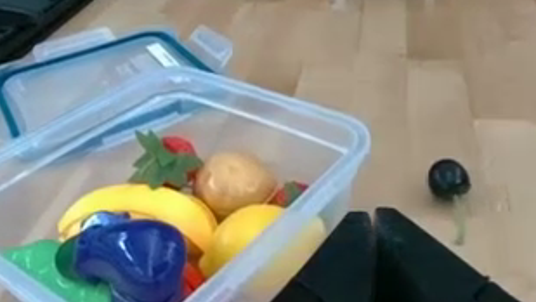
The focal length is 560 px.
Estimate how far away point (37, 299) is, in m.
0.211
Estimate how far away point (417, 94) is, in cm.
45.6
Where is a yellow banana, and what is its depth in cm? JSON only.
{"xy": [167, 205], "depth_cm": 30.6}
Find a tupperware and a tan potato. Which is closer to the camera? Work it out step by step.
Tupperware: at (6, 223), depth ≈ 34.7 cm
Tan potato: at (236, 184), depth ≈ 31.5 cm
Depths: 31.5 < 34.7
Closer: tan potato
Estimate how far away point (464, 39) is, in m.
0.538
